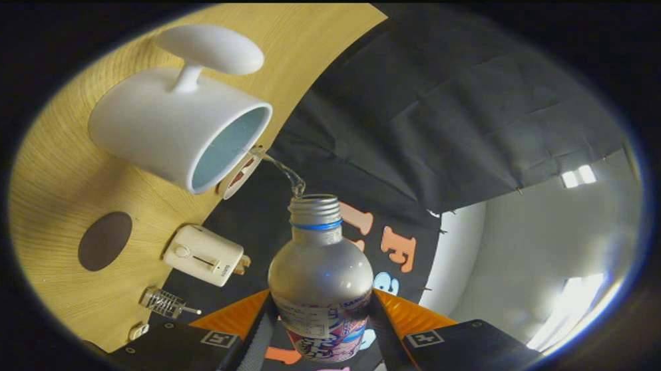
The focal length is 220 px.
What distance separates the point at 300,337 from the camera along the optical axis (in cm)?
10.7

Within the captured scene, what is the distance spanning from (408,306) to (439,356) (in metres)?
0.05

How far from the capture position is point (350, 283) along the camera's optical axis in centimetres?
10.2

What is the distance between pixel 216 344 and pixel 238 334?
0.02m

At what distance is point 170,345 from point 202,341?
1.6cm

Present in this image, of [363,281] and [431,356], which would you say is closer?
[431,356]

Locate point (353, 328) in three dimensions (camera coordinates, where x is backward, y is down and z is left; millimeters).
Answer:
(-108, 101, -16)

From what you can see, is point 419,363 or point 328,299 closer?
point 419,363

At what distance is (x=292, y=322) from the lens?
0.10 meters

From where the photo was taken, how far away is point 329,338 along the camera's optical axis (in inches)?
4.02

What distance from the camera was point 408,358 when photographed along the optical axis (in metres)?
0.05

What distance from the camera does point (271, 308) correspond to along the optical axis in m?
0.11

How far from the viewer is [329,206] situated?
0.11 meters

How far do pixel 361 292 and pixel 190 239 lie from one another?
0.44 meters

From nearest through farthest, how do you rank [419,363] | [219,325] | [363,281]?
[419,363], [219,325], [363,281]

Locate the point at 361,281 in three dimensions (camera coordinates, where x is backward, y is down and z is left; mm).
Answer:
(-107, 59, -18)

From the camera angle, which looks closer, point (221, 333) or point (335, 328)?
point (221, 333)

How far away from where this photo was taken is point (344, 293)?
0.10 m

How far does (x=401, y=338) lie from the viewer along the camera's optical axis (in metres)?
0.07

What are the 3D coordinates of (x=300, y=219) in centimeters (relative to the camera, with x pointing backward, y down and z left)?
(-11.0, 2.0, 1.5)

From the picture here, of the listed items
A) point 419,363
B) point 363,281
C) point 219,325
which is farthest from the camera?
point 363,281

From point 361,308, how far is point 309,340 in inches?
1.75

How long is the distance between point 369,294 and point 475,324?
0.07m
